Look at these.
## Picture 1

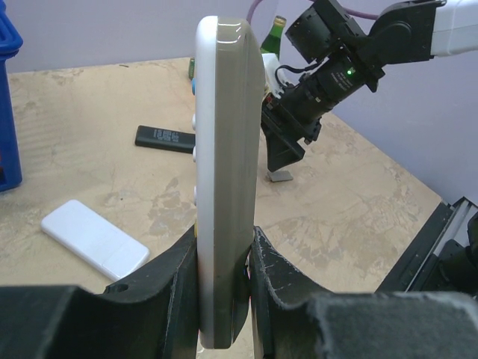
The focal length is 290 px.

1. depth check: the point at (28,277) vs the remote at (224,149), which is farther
point at (28,277)
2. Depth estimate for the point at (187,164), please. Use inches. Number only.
20.2
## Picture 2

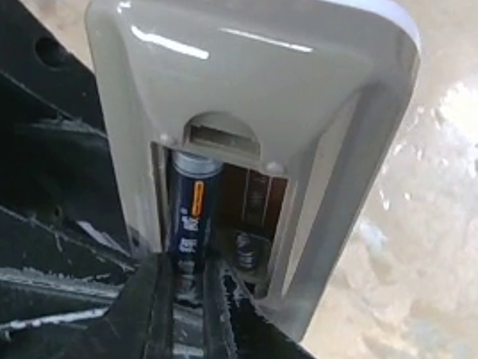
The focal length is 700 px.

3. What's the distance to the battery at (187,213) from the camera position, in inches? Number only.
4.9
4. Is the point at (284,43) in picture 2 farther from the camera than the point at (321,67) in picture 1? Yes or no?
no
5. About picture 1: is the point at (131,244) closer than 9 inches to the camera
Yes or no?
no
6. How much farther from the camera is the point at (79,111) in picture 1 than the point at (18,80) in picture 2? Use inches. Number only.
14.4
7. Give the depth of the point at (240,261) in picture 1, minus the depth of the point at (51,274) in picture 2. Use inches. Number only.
-1.5
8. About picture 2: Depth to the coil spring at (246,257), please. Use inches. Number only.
5.7
